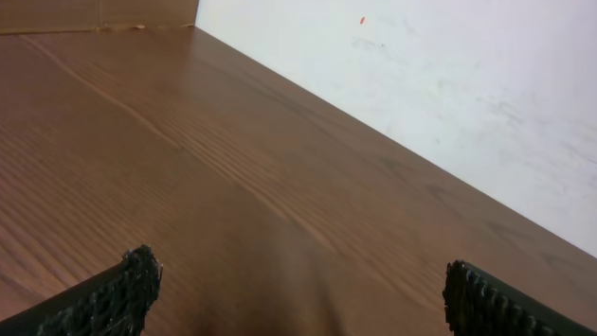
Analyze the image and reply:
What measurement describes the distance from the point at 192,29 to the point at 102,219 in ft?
1.75

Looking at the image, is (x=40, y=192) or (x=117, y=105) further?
(x=117, y=105)

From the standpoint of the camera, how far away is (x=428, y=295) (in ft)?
1.07

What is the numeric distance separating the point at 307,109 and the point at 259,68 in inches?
5.93

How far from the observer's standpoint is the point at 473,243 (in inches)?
17.00

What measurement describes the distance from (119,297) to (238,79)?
0.52 metres

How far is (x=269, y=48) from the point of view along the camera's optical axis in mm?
636

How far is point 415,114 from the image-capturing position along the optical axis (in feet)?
1.86

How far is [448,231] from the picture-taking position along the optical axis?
432 mm

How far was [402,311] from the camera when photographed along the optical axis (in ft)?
0.97

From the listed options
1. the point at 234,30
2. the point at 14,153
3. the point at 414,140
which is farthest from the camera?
the point at 234,30

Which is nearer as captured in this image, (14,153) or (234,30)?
(14,153)

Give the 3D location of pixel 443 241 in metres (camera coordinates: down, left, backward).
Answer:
(0.099, -0.194, -0.410)

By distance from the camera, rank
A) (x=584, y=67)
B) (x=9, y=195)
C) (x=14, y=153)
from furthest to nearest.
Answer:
(x=584, y=67) > (x=14, y=153) > (x=9, y=195)

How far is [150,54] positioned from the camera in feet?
1.67

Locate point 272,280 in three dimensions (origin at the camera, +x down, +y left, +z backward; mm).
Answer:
(100, 23, -272)

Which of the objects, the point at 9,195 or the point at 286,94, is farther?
the point at 286,94

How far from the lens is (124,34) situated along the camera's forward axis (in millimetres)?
531

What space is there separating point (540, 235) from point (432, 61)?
1.166 ft

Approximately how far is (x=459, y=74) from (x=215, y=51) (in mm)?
456

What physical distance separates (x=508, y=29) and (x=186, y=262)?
0.54 meters

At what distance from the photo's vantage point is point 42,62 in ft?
1.27

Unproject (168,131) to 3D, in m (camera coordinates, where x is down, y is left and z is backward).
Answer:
(-0.045, 0.159, -0.377)
